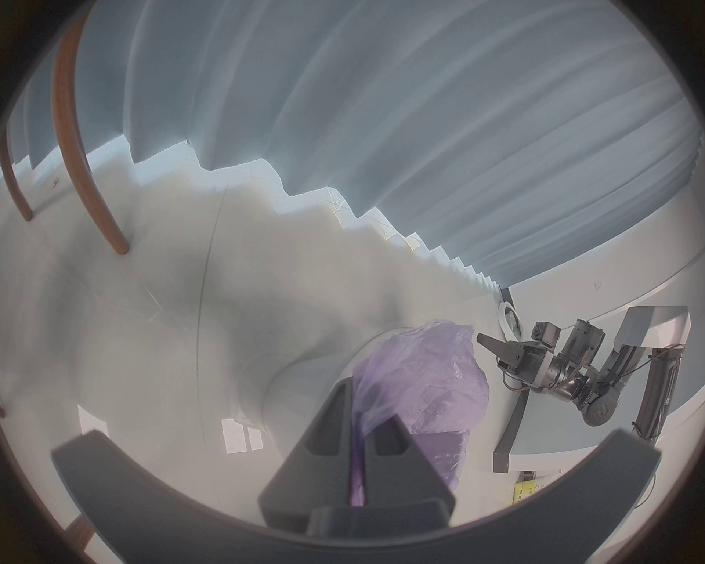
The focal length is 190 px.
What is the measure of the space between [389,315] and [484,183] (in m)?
0.483

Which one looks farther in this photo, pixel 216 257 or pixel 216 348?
pixel 216 257

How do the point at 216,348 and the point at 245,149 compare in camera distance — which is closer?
the point at 216,348

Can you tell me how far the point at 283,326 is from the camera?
1.145 feet

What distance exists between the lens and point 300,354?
1.143 feet

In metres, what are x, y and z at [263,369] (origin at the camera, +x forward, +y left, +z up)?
(0.297, 0.155, -0.152)

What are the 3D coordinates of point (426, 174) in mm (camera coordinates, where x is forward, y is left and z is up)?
(506, -225, 328)

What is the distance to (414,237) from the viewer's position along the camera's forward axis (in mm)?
810

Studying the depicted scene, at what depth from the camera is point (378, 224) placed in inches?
26.76

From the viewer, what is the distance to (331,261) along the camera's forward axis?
480 mm

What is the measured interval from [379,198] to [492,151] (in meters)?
0.348

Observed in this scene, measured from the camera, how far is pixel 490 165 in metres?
0.407

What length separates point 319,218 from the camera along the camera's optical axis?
509 millimetres

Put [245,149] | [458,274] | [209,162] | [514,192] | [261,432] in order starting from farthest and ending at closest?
1. [458,274]
2. [514,192]
3. [245,149]
4. [209,162]
5. [261,432]

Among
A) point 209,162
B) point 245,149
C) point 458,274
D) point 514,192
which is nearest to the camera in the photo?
point 209,162

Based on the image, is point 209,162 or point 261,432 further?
point 209,162

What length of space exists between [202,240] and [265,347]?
236 millimetres

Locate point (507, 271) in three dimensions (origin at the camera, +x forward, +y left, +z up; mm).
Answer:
(1226, -1202, 89)

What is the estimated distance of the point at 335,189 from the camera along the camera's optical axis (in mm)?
543

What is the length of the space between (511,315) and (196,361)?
6.760ft

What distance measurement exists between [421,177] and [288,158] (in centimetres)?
38.6

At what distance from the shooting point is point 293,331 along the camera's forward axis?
358mm
